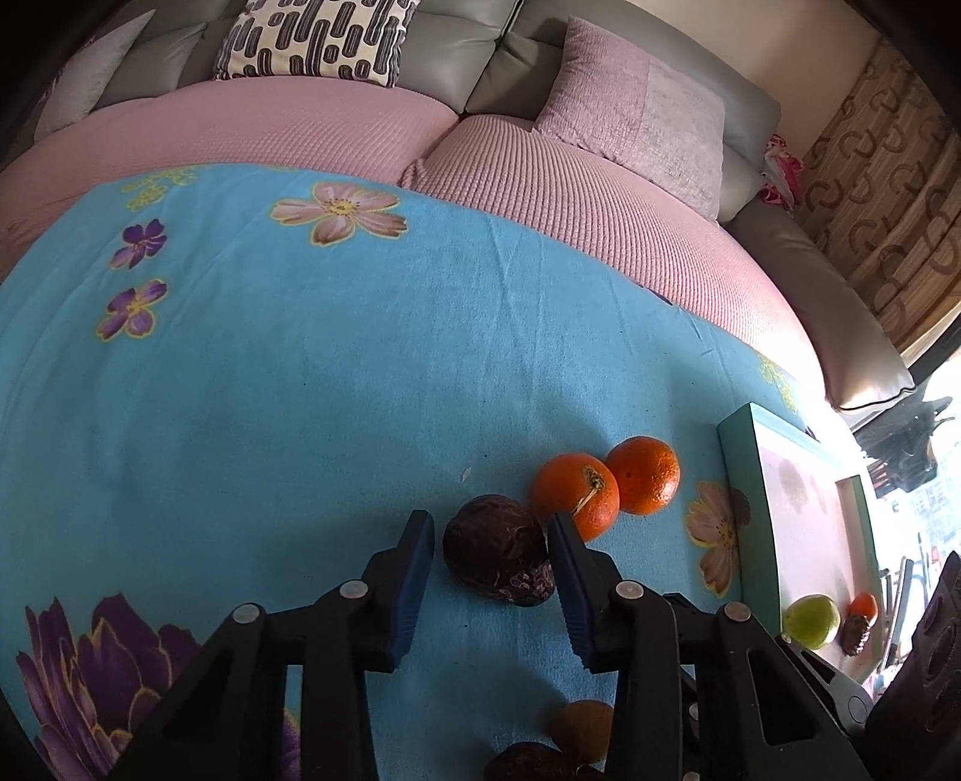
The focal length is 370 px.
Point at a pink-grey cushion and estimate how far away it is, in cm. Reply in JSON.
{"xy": [492, 166], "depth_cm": 32.2}
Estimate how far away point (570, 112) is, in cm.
44.1
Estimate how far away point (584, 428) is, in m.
0.176
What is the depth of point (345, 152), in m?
0.271
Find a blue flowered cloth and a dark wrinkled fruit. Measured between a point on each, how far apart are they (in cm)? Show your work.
Blue flowered cloth: pixel (248, 364), depth ≈ 12.7 cm
Dark wrinkled fruit: pixel (495, 546), depth ≈ 10.7 cm
Difference across the image ≈ 11.8 cm
Depth difference = 12.7 - 10.7 = 2.0 cm
Distance = sqrt(difference across the image^2 + depth difference^2) = sqrt(11.8^2 + 2.0^2) = 12.0 cm
